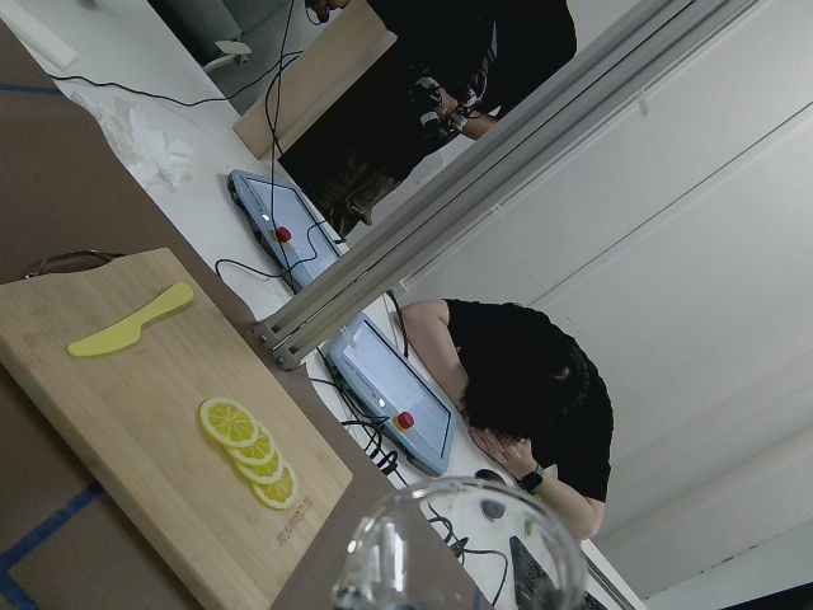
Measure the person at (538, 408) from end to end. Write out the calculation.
Real size: about 59.4 cm
Opposite edges: (450, 298), (606, 494)
Apparent size = sqrt((606 - 450)^2 + (494 - 298)^2) = 251 px
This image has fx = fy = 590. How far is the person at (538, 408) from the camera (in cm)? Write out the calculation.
Depth = focal length * real size / apparent size = 590 * 59.4 / 251 = 139.6 cm
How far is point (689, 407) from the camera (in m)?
2.561
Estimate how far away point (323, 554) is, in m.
0.567
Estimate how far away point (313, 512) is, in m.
0.567
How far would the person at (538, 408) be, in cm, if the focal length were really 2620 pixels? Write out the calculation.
Depth = focal length * real size / apparent size = 2620 * 59.4 / 251 = 620.0 cm
